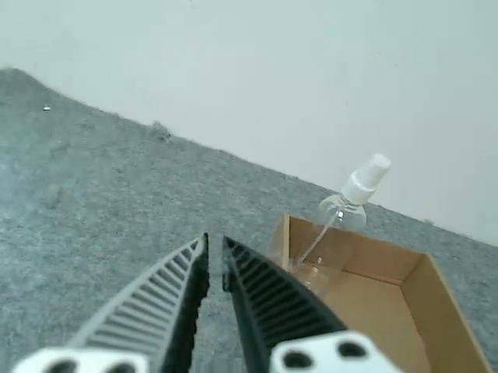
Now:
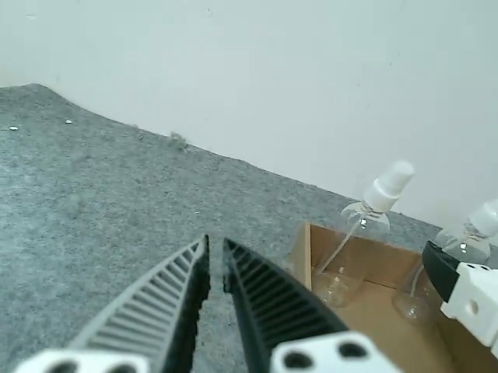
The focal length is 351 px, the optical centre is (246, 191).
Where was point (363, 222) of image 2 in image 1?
[340, 214]
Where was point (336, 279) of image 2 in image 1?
[314, 269]
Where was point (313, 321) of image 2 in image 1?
on the gripper
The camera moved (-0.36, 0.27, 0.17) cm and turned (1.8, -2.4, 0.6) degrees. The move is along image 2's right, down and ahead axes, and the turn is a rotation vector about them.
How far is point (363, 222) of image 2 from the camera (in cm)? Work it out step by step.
Same point in image 1: (340, 214)
Lens distortion: small
Without the rotation = (340, 214) rotated by (-1.8, 2.4, -0.6) degrees = (357, 224)
Disparity in x = 357 − 363 = -6 px, too small to triangulate
Depth ≈ 30.7 cm
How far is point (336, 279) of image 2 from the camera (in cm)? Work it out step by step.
Same point in image 1: (314, 269)
Lens distortion: small
Without the rotation = (314, 269) rotated by (-1.8, 2.4, -0.6) degrees = (331, 281)
Disparity in x = 331 − 336 = -5 px, too small to triangulate
Depth ≈ 34.1 cm
